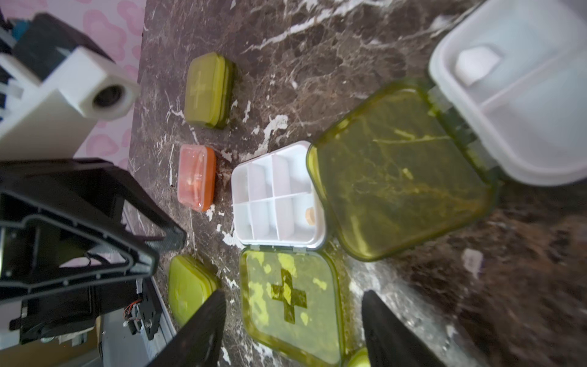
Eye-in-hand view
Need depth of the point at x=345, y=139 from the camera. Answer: 13.2 centimetres.
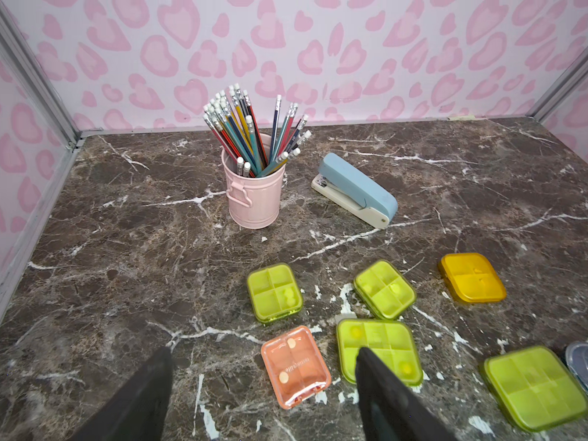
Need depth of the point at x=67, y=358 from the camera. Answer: 27.6 centimetres.
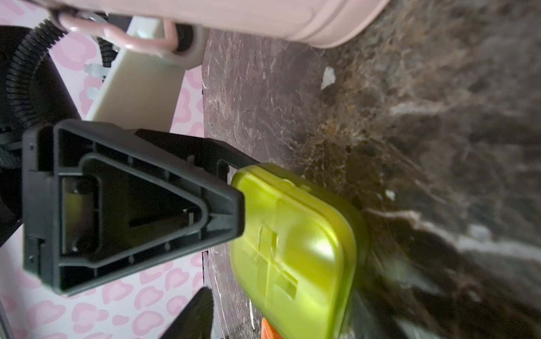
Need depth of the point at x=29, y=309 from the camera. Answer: 50.5 centimetres.
